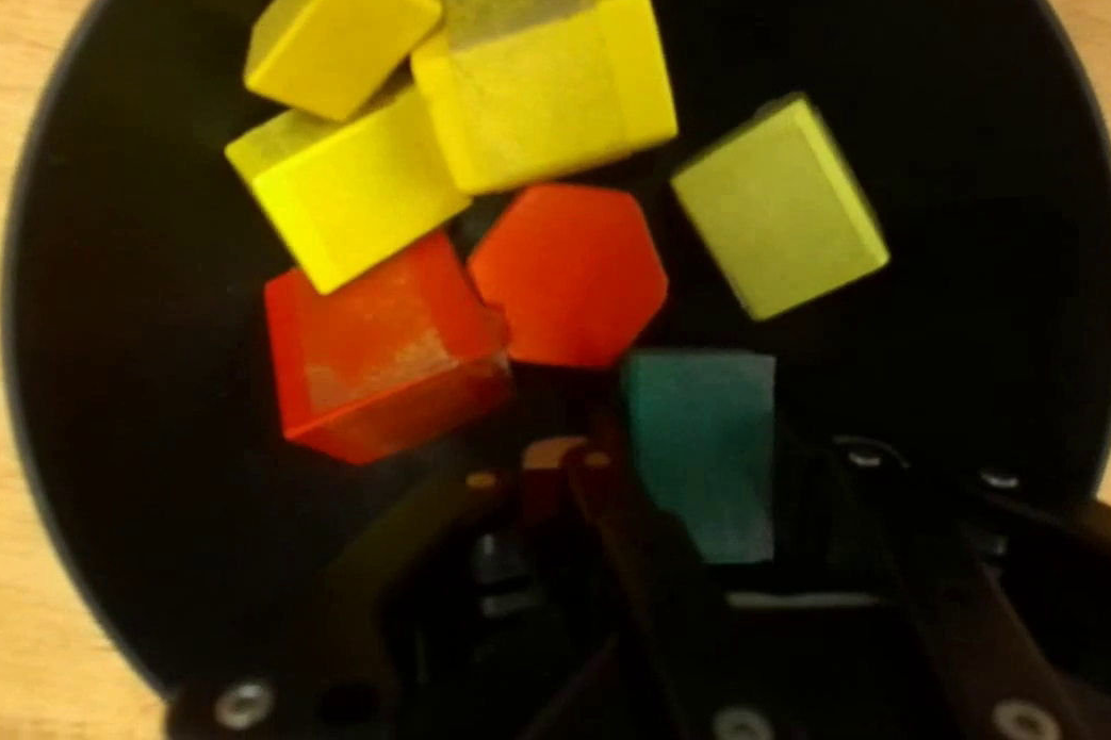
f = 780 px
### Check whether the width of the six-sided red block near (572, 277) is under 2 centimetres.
No.

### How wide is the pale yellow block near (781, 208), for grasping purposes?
3 centimetres.

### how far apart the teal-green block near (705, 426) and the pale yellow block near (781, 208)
4 centimetres.

